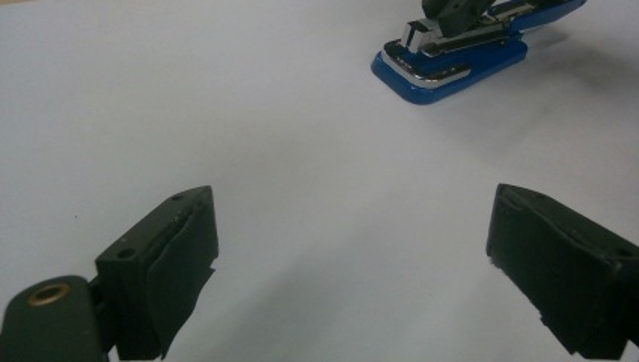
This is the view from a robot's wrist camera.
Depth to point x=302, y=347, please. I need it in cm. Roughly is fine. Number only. 13
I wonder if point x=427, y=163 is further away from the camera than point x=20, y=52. nope
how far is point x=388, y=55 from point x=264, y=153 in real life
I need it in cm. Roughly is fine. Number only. 12
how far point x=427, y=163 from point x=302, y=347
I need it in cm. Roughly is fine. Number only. 12
